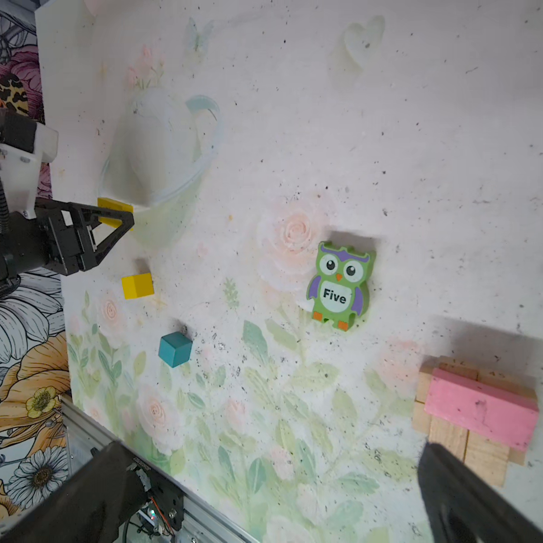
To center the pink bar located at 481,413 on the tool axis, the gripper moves 6 in right and 3 in down.
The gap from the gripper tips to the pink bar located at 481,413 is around 7 in.
